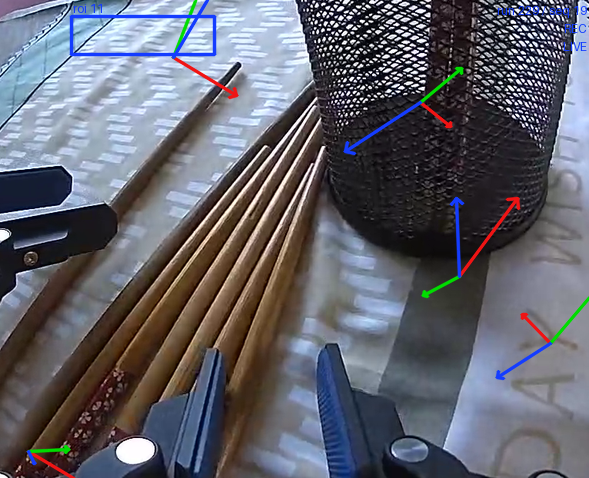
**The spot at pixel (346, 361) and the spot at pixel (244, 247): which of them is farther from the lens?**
spot at pixel (244, 247)

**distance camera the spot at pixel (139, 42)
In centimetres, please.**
28.8

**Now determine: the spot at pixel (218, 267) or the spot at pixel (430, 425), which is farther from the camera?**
spot at pixel (218, 267)

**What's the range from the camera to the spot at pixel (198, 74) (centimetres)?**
24.4

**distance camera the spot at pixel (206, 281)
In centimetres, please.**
15.3

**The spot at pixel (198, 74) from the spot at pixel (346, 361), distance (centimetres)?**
18.1

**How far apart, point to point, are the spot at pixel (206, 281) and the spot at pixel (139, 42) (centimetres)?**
21.4

